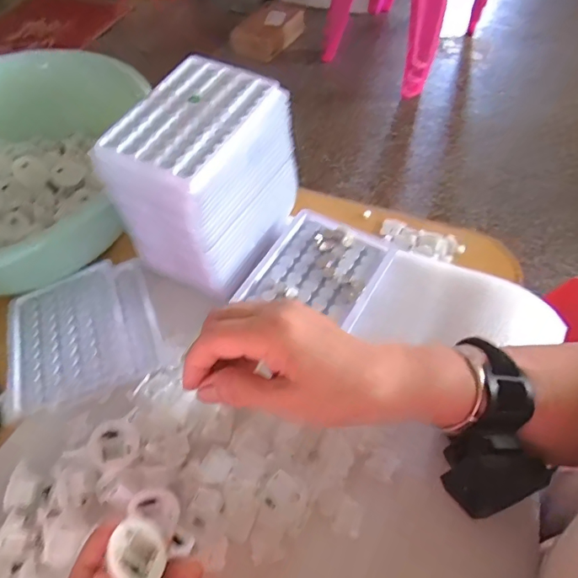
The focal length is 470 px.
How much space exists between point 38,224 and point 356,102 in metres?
1.593

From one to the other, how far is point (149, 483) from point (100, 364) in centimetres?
10.7

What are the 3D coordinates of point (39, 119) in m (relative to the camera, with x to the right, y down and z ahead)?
(-0.291, -0.198, 0.549)

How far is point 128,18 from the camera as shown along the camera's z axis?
194.1cm

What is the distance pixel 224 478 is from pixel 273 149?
0.258 metres

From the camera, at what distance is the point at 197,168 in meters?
0.313

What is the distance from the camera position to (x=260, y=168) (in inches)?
15.30

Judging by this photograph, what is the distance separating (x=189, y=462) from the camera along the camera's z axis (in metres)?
0.335

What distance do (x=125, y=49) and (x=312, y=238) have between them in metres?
2.015

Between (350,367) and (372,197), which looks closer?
(350,367)

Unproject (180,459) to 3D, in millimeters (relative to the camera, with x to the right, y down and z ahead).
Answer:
(-75, 118, 327)

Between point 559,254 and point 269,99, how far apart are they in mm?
1231

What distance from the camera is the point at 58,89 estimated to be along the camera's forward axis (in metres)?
0.518

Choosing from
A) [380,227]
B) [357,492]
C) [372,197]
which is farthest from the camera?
[372,197]

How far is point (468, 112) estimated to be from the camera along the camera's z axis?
1724 mm

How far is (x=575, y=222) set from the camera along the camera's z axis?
4.635ft

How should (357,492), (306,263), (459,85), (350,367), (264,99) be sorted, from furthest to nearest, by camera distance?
(459,85)
(306,263)
(264,99)
(357,492)
(350,367)

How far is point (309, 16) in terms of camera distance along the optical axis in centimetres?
205.9

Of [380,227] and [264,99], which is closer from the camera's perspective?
[264,99]

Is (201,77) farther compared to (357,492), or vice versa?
(201,77)

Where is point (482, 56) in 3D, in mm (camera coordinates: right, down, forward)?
(786, -943, 1916)

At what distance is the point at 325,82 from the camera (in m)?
1.817

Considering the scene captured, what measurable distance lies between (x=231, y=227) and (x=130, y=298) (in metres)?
0.117
